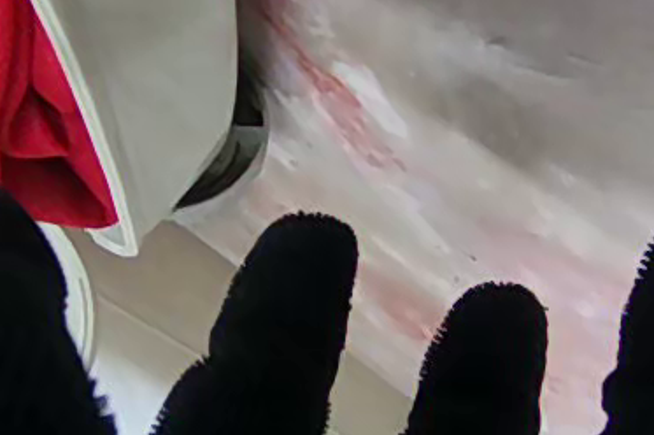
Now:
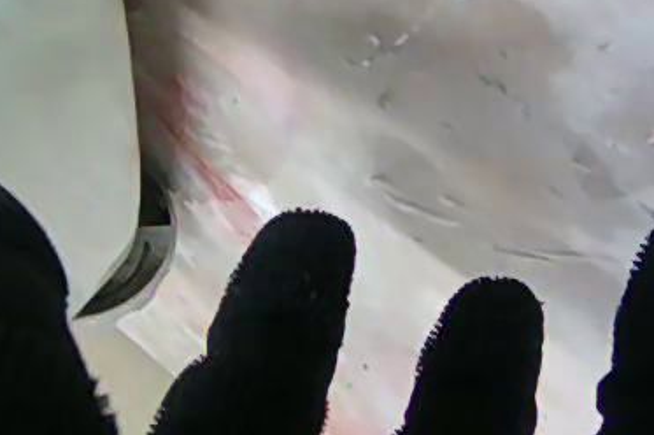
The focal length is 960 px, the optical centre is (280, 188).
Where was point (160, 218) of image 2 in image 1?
[252, 118]
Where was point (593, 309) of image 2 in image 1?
out of view
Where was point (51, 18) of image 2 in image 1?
out of view
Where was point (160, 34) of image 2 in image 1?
out of view
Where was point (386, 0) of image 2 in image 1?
out of view
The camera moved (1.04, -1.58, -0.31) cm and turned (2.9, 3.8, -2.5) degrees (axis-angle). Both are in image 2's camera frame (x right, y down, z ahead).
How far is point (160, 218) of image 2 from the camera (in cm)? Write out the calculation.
Match in image 1: (252, 118)
Lens distortion: small
With the camera's turn undone = (252, 118) rotated by (-2.9, -3.8, 2.5) degrees = (190, 164)
Shift in y = 164 - 218 = -54 px
Pixels from centre = 164 - 188 = -24 px
Depth = (focal length × move down - pixels from centre × move ahead) / shift = (960 × (-1.58) - (-24) × (-0.31)) / (-54) = (-1516.8 - 7.44) / (-54) = -1524.24 / (-54) = 28.2 cm
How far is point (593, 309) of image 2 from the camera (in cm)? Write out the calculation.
Match in image 1: out of view, so can't triangulate
Estimated depth ≈ 18.0 cm
